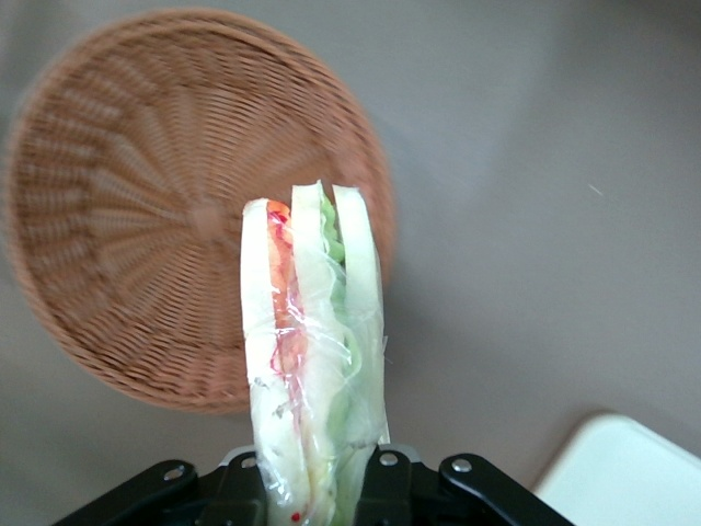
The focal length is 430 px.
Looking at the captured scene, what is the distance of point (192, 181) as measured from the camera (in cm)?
35.4

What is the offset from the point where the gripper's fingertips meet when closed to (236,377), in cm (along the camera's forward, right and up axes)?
(18.8, -8.5, -3.7)

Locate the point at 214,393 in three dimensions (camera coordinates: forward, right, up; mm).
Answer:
(343, -113, -101)

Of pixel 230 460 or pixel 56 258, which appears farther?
pixel 56 258

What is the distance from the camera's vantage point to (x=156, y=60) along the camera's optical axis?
314 millimetres

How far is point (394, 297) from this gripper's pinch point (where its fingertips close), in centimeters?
20.9

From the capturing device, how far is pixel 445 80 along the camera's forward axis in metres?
0.338

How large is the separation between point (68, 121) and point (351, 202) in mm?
282

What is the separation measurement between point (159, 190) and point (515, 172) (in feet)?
0.970

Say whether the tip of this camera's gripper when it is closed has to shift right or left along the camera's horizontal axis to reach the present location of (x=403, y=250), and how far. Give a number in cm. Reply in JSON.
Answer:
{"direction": "right", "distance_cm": 5.4}

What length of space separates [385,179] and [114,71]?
0.216 meters

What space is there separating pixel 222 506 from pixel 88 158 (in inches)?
13.58

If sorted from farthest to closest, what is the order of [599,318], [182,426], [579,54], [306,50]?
1. [182,426]
2. [599,318]
3. [579,54]
4. [306,50]

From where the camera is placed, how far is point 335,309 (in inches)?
5.28

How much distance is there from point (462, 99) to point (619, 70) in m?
0.122

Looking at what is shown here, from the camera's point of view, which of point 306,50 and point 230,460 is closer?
point 230,460

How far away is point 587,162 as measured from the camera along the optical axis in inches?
13.43

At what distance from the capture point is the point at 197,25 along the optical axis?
0.961ft

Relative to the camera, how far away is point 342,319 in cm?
13.4

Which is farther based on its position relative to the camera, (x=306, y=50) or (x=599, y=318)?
(x=599, y=318)

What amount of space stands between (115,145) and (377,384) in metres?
0.323

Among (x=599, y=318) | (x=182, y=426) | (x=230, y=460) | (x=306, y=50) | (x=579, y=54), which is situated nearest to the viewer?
(x=230, y=460)

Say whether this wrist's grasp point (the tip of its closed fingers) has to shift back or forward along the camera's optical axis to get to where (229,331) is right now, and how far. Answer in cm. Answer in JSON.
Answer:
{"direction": "forward", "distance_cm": 20.7}

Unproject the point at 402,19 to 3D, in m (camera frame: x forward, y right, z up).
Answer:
(0.334, 0.039, 0.197)

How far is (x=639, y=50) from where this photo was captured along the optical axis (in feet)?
1.075

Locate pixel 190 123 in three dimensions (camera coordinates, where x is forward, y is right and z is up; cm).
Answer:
(34.5, -13.3, 11.9)

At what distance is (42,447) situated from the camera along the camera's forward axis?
404mm
